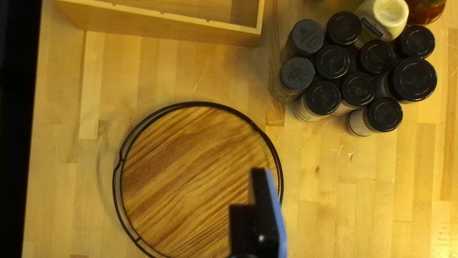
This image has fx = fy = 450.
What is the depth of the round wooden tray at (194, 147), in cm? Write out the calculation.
Actual size ≈ 24.5 cm
Edge pixels: (134, 242), (248, 118)
Size in the image = √((248 − 134)² + (242 − 118)²) = 168 px
Distance from the camera = focal length × actual size / size in the image = 450 × 24.5 / 168 = 65.6 cm
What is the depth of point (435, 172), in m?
0.666
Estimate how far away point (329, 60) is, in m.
0.564
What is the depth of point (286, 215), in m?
0.668
